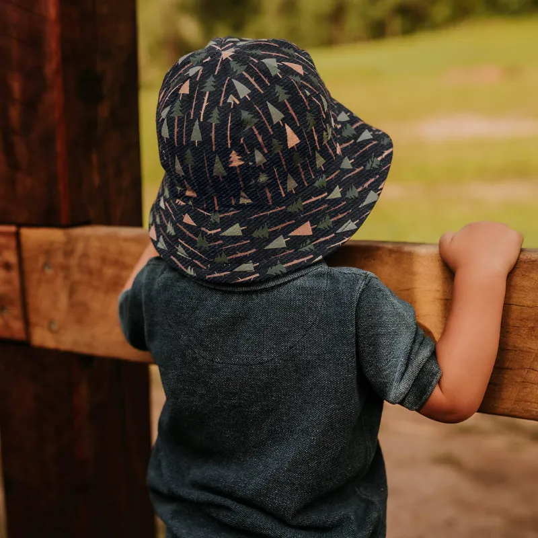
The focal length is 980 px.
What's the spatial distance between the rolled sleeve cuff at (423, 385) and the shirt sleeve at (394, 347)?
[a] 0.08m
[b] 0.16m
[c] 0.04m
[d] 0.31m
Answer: c
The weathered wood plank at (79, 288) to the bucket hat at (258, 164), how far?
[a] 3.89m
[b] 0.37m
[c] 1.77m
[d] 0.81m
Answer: b
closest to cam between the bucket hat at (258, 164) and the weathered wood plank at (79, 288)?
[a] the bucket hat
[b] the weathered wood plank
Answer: a
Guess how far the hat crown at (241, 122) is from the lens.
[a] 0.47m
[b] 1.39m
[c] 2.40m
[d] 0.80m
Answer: d
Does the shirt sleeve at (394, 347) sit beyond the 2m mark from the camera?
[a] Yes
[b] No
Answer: b
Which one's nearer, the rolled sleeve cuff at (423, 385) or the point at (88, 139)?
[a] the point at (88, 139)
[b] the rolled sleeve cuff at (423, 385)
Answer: b
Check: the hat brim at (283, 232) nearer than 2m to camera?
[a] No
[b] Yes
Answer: b
